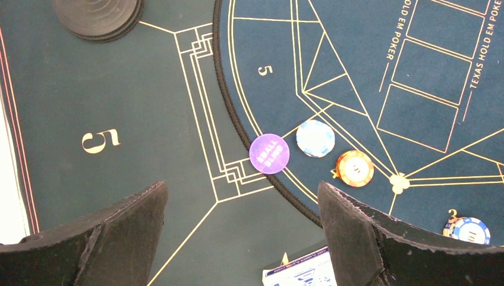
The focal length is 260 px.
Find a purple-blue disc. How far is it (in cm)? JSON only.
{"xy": [268, 153], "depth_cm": 30.0}
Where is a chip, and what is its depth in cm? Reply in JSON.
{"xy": [314, 133], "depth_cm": 29.5}
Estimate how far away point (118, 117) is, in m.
0.311
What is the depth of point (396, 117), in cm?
31.1
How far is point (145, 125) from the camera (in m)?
0.310
